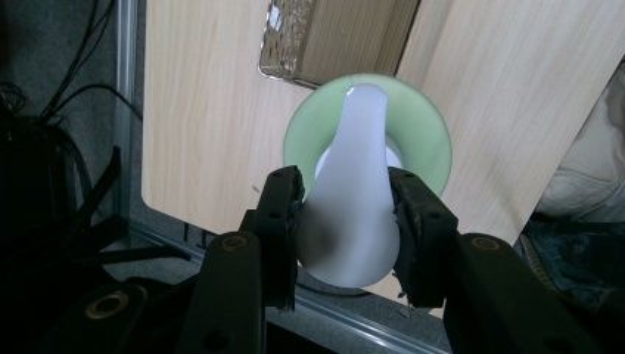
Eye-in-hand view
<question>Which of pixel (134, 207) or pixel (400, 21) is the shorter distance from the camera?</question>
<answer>pixel (400, 21)</answer>
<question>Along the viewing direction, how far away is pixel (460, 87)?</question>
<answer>391 mm</answer>
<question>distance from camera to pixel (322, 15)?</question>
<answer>406 mm</answer>
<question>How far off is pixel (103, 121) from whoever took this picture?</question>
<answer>1362 mm</answer>
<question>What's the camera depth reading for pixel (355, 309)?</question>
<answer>1264 mm</answer>
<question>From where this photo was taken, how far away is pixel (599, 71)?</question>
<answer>350 mm</answer>
